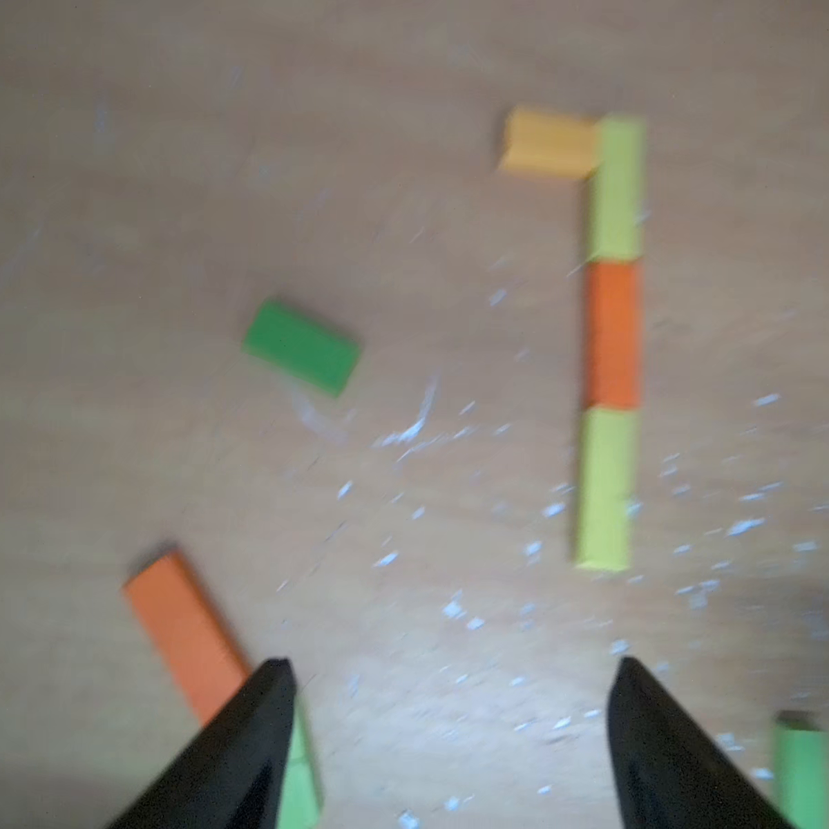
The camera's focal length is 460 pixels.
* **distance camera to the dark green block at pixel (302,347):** 267 millimeters
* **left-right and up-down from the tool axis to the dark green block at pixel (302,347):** Left by 79 millimeters, up by 2 millimeters
